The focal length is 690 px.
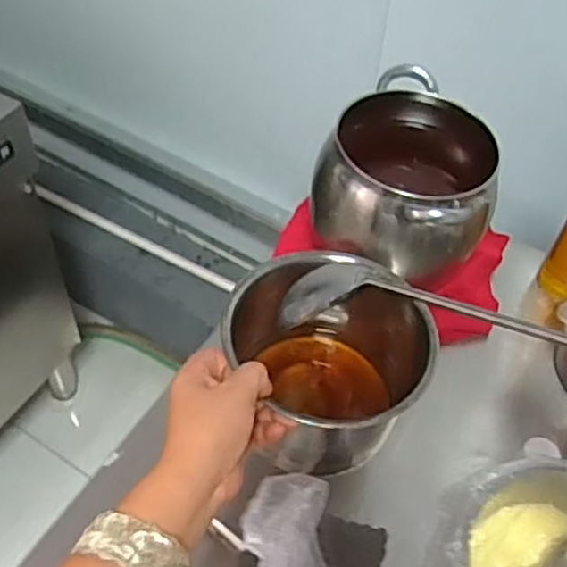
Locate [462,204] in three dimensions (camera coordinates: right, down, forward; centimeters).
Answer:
(16.9, -7.4, 64.6)

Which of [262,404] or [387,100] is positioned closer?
[262,404]

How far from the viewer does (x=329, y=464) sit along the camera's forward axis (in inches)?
21.49

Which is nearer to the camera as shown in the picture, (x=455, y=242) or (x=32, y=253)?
(x=455, y=242)

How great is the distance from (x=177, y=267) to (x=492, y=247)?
81.1cm

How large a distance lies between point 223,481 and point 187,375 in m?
0.078

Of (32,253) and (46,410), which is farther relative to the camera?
(46,410)

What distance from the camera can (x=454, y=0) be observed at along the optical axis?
116.7 cm

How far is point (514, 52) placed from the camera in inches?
44.08

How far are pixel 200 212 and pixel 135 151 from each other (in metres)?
0.181

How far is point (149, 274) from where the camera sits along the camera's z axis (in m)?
1.478

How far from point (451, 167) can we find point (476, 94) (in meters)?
0.537

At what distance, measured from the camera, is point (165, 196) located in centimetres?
148.5

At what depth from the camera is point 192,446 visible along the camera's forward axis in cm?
41.8

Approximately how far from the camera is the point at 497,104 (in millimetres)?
1172

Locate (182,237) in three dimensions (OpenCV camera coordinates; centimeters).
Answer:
(-21.6, -9.7, 149.0)

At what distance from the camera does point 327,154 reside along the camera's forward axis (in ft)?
2.239

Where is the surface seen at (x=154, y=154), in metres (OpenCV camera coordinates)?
(-0.264, -0.265, 1.427)

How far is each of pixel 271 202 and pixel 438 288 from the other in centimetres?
67.6

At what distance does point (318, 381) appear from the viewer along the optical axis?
59.6 centimetres

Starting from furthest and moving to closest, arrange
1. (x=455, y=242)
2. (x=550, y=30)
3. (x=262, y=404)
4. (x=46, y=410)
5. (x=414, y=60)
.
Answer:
(x=46, y=410), (x=414, y=60), (x=550, y=30), (x=455, y=242), (x=262, y=404)

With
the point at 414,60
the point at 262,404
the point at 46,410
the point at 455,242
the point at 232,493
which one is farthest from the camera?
the point at 46,410

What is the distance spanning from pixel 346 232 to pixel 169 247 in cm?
84.2
